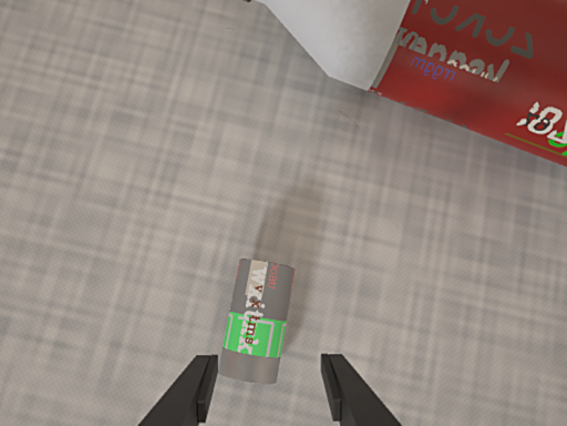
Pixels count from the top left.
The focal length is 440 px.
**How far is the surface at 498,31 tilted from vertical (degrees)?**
Around 69°

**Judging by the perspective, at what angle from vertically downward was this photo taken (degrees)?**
Around 12°

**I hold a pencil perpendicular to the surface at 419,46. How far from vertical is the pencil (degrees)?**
Around 47°

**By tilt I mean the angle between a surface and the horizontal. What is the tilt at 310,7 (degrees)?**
Around 58°

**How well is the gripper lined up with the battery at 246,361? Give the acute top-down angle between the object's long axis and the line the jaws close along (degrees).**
Around 80°

